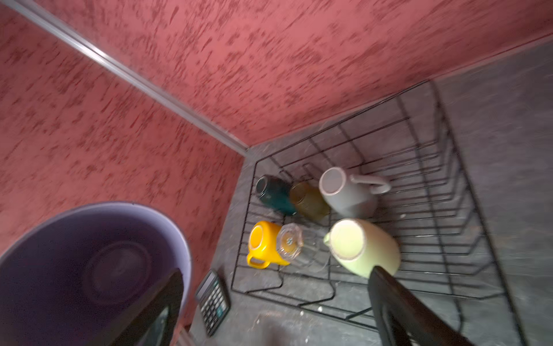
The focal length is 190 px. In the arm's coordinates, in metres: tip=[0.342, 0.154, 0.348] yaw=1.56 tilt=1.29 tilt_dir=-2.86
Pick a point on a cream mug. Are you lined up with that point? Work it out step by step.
Cream mug: at (361, 246)
Spot straight below the gripper: (439, 324)
Error right in the image ≈ -0.031 m
Error up in the image ≈ 0.076 m
Image right, in the arm's axes = (cos(yaw), sin(yaw)) = (cos(1.56), sin(1.56)) = (0.011, 1.000)
Image up, in the arm's axes = (-sin(yaw), cos(yaw)) = (-1.000, 0.011)
Move = error right · image right + error up · image up = -0.031 · (0.011, 1.000) + 0.076 · (-1.000, 0.011) = (-0.076, -0.030) m
Target = tip + move = (0.342, 0.154) + (-0.076, -0.030) = (0.266, 0.124) m
Distance to move = √((-0.076)² + (-0.030)²) = 0.082 m
Lined up (within 0.02 m)? 0.082 ≥ 0.02, so no
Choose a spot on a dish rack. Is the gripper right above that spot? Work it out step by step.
Dish rack: at (394, 141)
Spot straight below the gripper: (439, 324)
Error right in the image ≈ 0.058 m (measured in the arm's xy plane; from this camera angle, the point appears left of the landing spot)
Error up in the image ≈ 0.305 m
Image right, in the arm's axes = (cos(yaw), sin(yaw)) = (cos(1.56), sin(1.56)) = (0.011, 1.000)
Image up, in the arm's axes = (-sin(yaw), cos(yaw)) = (-1.000, 0.011)
Move = error right · image right + error up · image up = 0.058 · (0.011, 1.000) + 0.305 · (-1.000, 0.011) = (-0.304, 0.061) m
Target = tip + move = (0.342, 0.154) + (-0.304, 0.061) = (0.038, 0.215) m
Distance to move = √((-0.304)² + 0.061²) = 0.310 m
Lined up (within 0.02 m)? 0.310 ≥ 0.02, so no
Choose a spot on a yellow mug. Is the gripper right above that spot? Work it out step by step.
Yellow mug: at (262, 244)
Spot straight below the gripper: (439, 324)
Error right in the image ≈ -0.239 m
Error up in the image ≈ 0.132 m
Image right, in the arm's axes = (cos(yaw), sin(yaw)) = (cos(1.56), sin(1.56)) = (0.011, 1.000)
Image up, in the arm's axes = (-sin(yaw), cos(yaw)) = (-1.000, 0.011)
Move = error right · image right + error up · image up = -0.239 · (0.011, 1.000) + 0.132 · (-1.000, 0.011) = (-0.135, -0.238) m
Target = tip + move = (0.342, 0.154) + (-0.135, -0.238) = (0.207, -0.084) m
Distance to move = √((-0.135)² + (-0.238)²) = 0.274 m
Lined up (within 0.02 m)? 0.274 ≥ 0.02, so no
